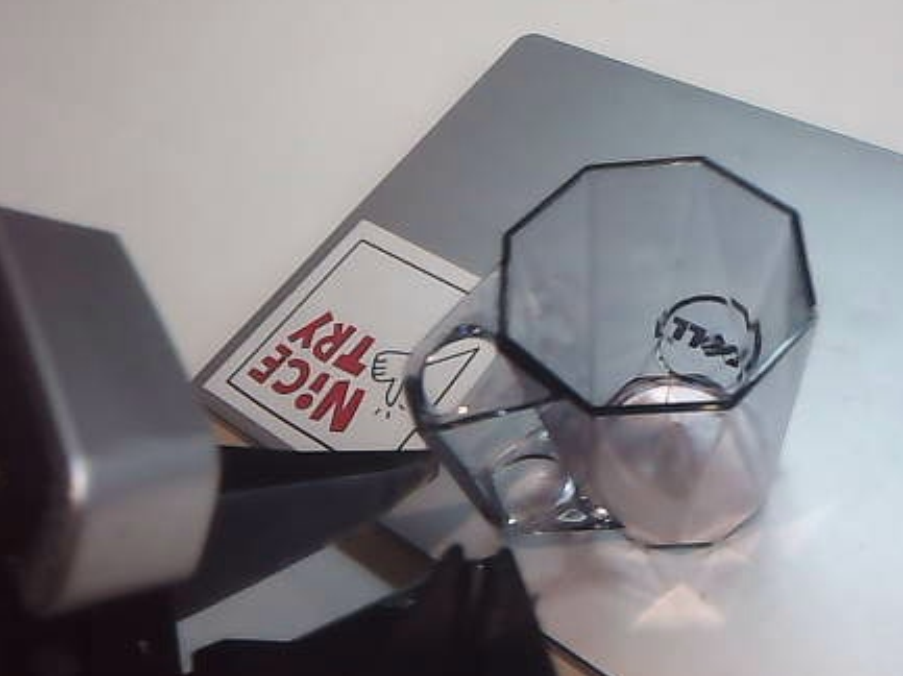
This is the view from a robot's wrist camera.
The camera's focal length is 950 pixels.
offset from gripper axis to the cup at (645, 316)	right 3 cm, down 13 cm
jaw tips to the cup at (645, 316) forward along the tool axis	22 cm
